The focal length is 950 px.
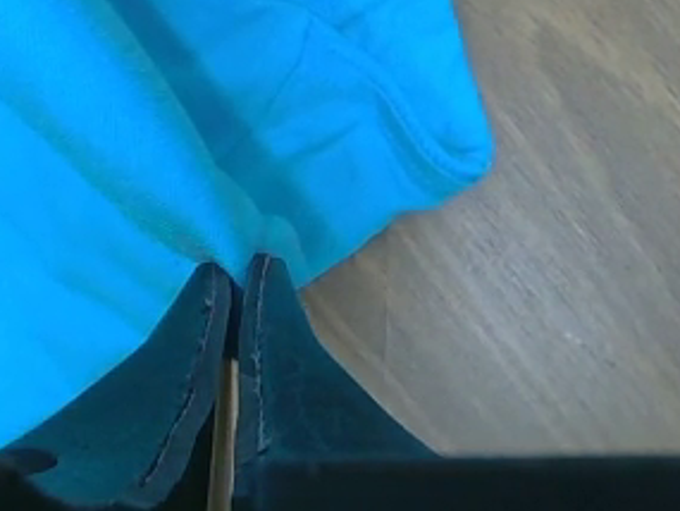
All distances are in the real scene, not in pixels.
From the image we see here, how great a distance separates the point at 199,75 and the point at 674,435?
151 mm

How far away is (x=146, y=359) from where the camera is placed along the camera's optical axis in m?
0.102

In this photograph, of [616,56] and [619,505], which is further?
[616,56]

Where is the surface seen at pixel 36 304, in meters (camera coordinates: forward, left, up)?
(0.235, 0.076, -0.012)

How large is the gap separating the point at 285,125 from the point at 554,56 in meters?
0.069

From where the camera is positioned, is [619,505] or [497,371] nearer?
[619,505]

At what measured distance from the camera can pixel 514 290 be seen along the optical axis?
244mm

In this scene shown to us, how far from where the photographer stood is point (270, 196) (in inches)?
8.99

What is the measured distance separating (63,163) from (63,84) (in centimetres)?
5.3

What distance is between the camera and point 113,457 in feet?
0.247

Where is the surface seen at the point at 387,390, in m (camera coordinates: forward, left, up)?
(0.249, -0.012, -0.034)

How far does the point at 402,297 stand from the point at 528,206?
3.9 centimetres

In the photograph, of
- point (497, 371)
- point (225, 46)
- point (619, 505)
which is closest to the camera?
point (619, 505)

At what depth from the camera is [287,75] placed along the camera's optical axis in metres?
0.226

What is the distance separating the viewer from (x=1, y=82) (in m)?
0.179

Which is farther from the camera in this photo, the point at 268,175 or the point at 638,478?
the point at 268,175

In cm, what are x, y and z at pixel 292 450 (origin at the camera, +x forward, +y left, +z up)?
(7.9, 0.4, -1.6)

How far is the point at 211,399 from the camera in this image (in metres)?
0.093

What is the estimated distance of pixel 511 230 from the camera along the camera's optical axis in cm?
24.2

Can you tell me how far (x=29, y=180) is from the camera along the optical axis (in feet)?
0.740

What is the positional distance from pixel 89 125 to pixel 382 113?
79mm

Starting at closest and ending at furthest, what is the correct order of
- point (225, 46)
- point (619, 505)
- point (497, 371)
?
1. point (619, 505)
2. point (225, 46)
3. point (497, 371)
